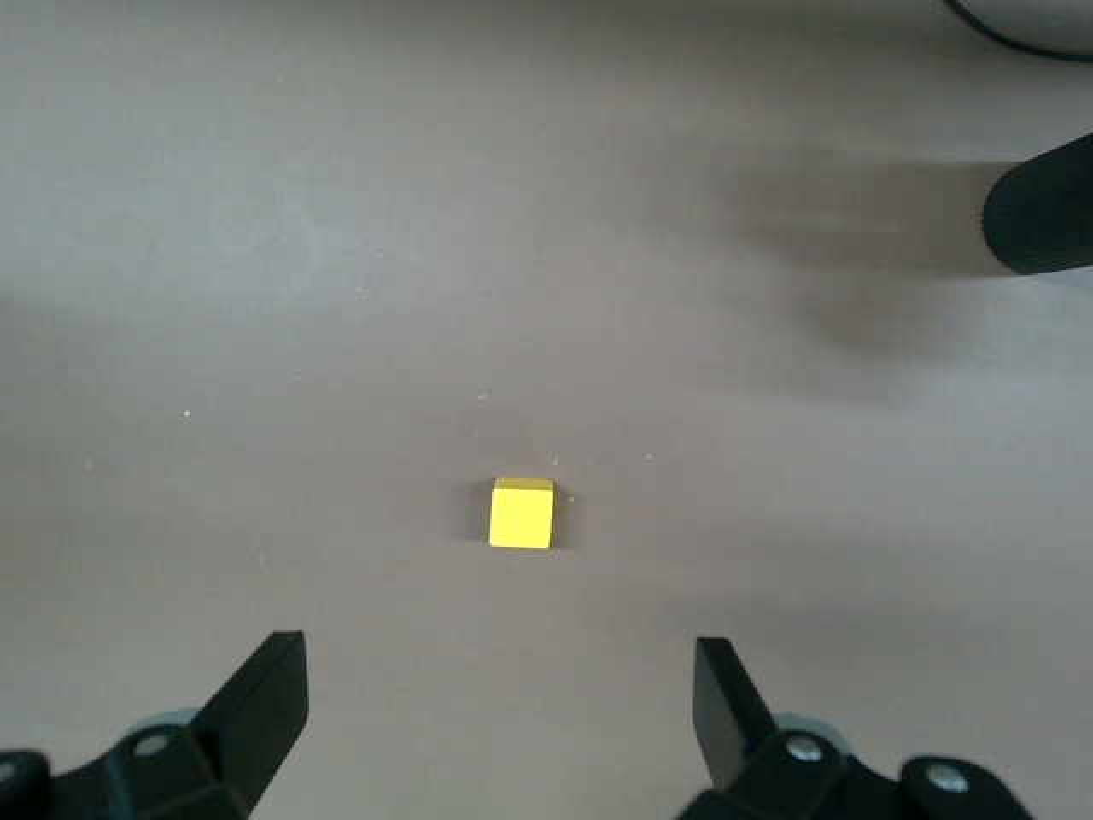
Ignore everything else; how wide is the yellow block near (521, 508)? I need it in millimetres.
49 millimetres.

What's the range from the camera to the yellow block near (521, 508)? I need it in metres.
0.539 metres.

